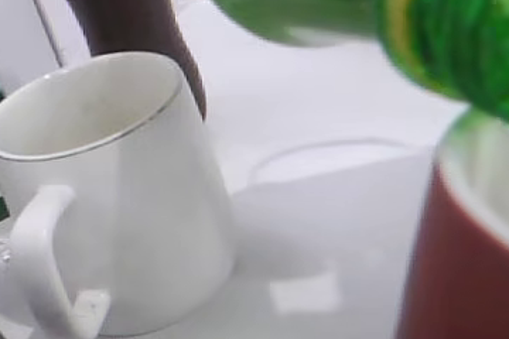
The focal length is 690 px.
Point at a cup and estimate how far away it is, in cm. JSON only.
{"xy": [105, 167], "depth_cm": 23.8}
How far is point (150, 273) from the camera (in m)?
0.262
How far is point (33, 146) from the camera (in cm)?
29.2
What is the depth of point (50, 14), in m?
0.490
